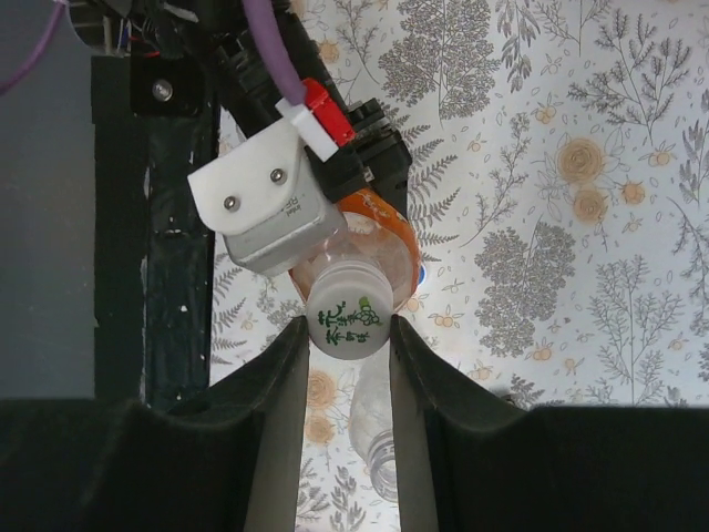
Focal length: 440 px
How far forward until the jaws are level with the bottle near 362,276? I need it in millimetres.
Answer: around 11 millimetres
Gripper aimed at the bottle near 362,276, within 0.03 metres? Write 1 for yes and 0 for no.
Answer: 1
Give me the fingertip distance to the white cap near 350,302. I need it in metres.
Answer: around 0.011 metres
